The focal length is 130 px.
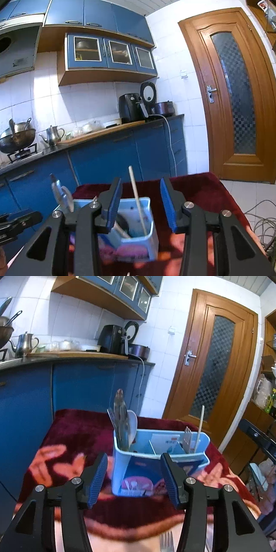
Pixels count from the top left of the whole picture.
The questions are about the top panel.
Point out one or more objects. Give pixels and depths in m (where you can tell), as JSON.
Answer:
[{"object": "chopstick", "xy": [137, 197]}, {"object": "wok", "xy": [16, 140]}, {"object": "wooden door", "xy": [238, 96], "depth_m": 0.919}, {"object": "caddy", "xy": [138, 240], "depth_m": 0.148}]

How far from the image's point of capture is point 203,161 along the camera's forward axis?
136.1cm

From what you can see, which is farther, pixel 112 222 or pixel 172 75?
pixel 172 75

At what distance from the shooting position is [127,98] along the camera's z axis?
1153mm

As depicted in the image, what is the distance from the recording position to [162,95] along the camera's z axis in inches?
60.21

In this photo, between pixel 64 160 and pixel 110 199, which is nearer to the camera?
pixel 110 199

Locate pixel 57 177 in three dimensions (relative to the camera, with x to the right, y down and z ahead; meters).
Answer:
(-0.412, 0.192, 0.544)

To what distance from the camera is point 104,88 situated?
4.321 feet

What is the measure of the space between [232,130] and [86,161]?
128.6 centimetres

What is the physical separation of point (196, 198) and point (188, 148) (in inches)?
48.87

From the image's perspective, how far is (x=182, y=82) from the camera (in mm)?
1308

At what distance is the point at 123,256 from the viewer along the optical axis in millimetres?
156

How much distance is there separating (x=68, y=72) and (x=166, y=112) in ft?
3.29

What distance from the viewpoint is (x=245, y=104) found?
0.89m

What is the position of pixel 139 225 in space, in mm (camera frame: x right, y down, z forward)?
(2, 160, 202)

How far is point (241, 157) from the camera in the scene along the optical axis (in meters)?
1.01

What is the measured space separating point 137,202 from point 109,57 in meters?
1.19

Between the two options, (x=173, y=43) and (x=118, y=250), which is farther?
(x=173, y=43)
